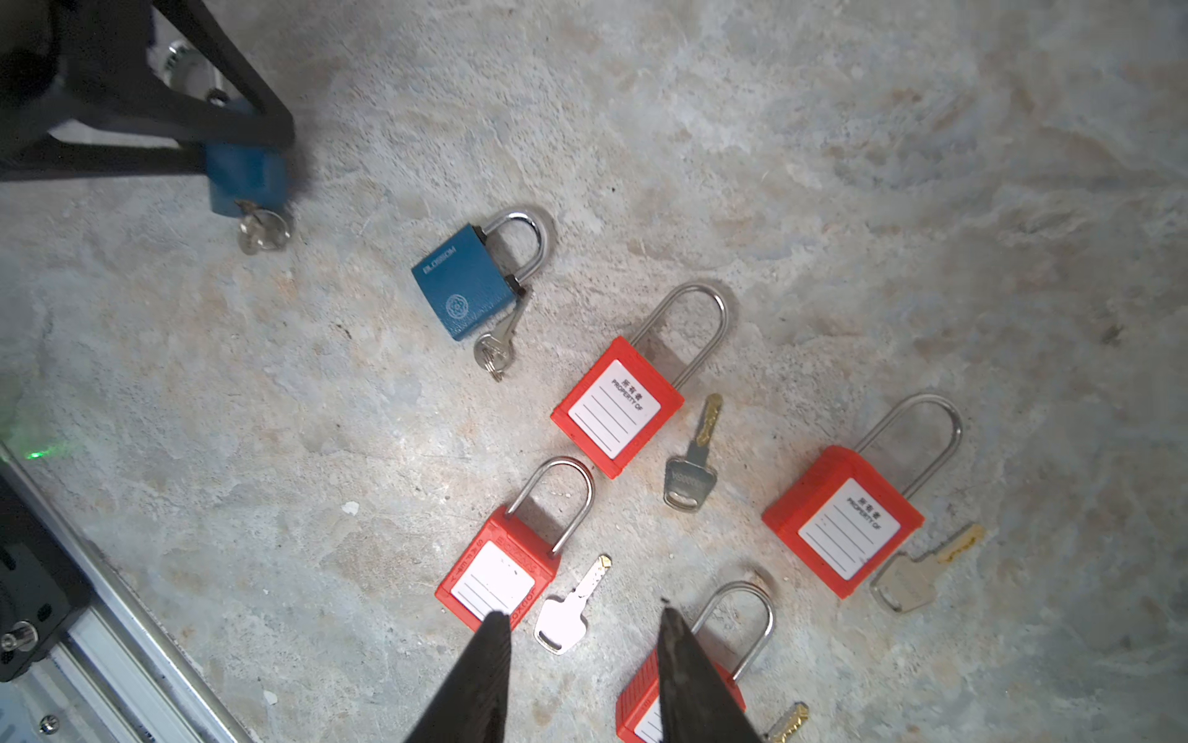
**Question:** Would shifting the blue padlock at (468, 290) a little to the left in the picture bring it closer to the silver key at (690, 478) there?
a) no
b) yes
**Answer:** a) no

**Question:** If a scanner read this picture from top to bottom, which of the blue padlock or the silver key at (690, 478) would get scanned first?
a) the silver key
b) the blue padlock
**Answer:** b) the blue padlock

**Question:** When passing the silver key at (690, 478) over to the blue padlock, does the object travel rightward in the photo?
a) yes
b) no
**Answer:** b) no

